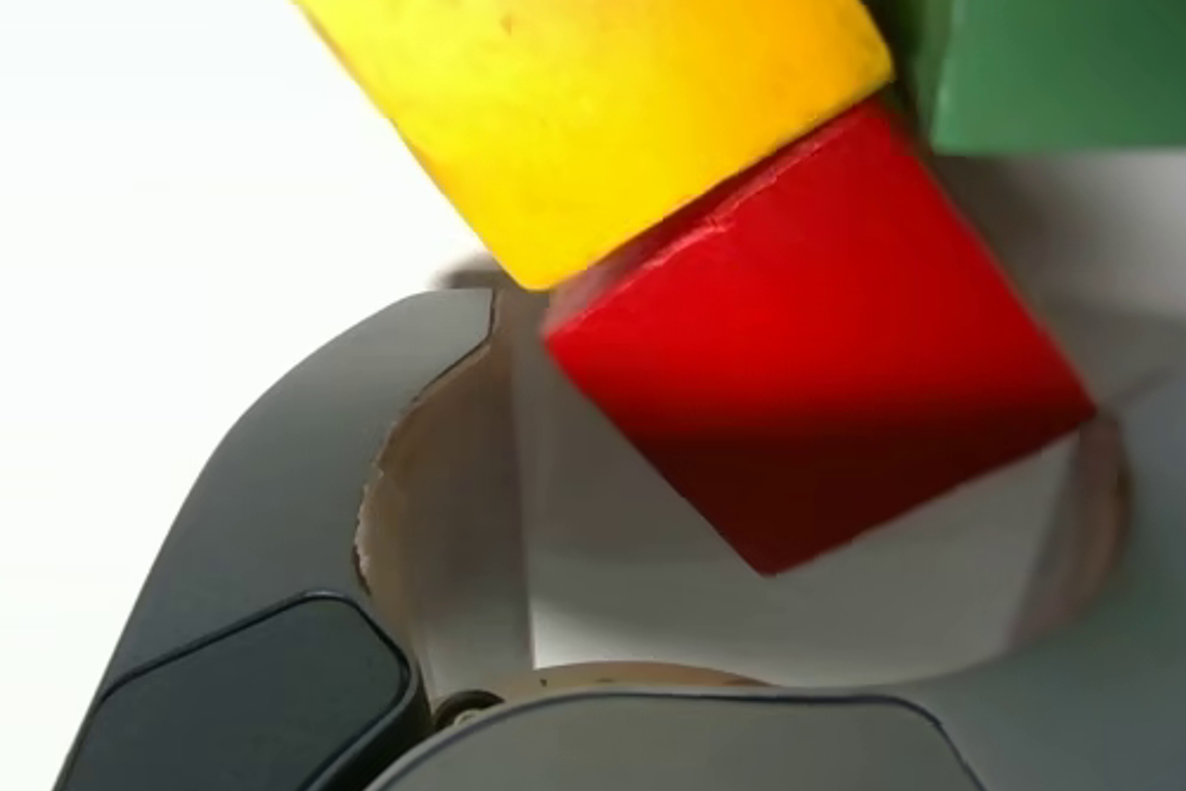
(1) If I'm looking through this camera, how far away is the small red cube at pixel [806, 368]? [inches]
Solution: 4 in, roughly.
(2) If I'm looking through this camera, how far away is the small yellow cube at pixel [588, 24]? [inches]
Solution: 3 in, roughly.
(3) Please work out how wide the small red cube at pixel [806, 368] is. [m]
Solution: It's about 0.04 m across.
